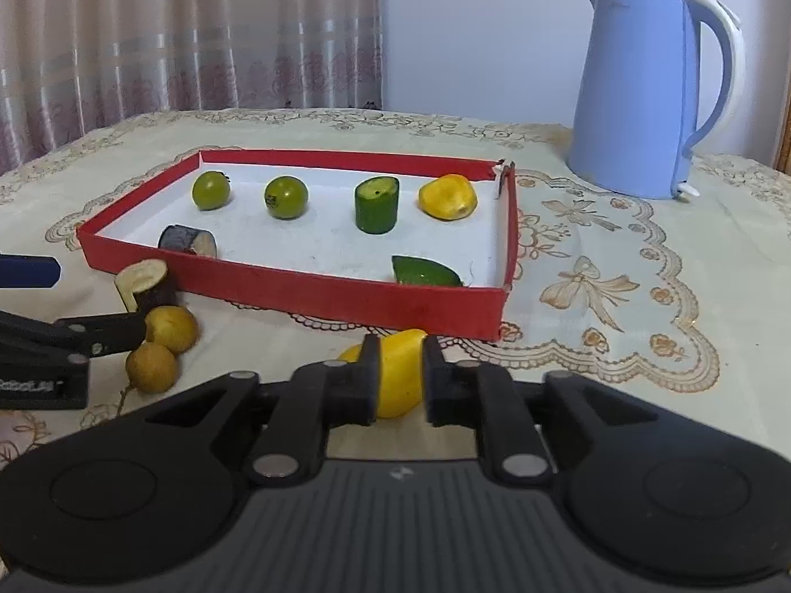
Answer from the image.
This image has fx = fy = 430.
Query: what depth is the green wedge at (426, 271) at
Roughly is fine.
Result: 23cm
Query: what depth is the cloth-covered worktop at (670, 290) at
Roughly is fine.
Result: 25cm
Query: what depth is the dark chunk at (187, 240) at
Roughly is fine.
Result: 24cm
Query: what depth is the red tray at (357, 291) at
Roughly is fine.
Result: 22cm
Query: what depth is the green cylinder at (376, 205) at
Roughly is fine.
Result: 31cm
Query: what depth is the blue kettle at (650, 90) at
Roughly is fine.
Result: 36cm
